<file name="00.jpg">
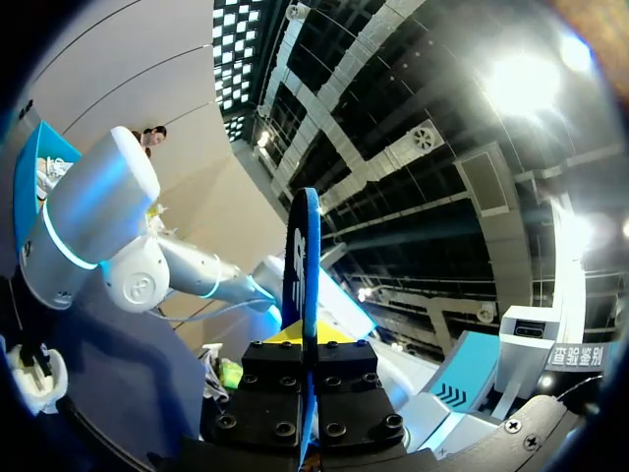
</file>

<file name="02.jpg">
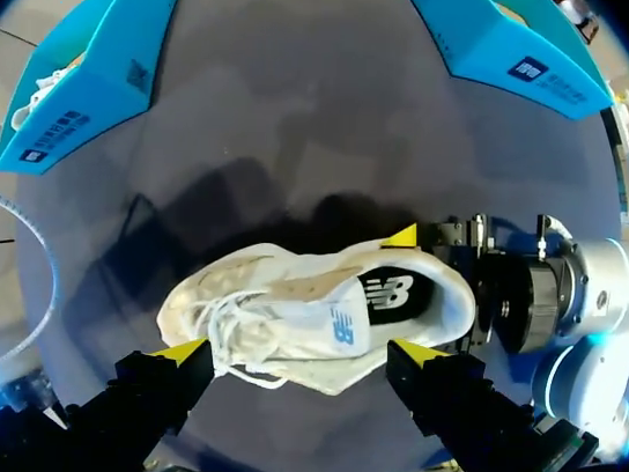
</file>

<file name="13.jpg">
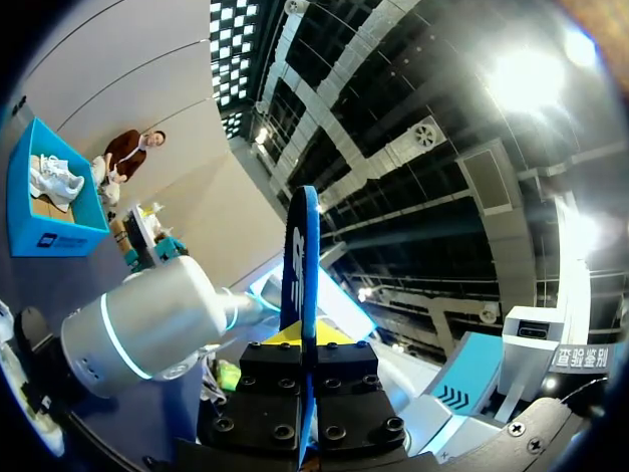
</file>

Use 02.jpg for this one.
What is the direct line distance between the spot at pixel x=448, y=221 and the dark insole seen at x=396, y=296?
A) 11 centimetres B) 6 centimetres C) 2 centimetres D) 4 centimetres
A
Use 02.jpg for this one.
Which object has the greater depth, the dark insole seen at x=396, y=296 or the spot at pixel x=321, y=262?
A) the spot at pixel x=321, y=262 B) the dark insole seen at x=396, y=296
B
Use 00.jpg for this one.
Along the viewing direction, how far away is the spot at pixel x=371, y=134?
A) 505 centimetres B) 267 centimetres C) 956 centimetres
A
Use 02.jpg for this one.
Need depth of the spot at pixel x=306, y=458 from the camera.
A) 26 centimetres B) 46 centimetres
A
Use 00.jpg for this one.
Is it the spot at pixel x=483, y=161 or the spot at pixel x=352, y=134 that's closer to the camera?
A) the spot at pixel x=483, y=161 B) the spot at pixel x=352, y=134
A
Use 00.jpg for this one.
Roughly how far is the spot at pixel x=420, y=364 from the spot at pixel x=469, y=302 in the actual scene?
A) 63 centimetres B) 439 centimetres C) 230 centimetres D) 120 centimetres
B
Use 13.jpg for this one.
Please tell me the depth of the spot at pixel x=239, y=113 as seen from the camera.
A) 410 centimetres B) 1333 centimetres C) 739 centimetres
C
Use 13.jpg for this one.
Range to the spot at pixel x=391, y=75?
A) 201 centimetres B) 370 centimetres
B
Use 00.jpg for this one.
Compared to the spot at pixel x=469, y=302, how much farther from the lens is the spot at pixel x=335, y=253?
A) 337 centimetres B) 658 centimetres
A
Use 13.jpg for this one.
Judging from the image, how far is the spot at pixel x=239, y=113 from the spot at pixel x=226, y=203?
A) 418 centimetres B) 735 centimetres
B
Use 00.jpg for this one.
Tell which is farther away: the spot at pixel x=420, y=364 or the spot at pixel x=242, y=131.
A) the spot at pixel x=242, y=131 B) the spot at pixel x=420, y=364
A
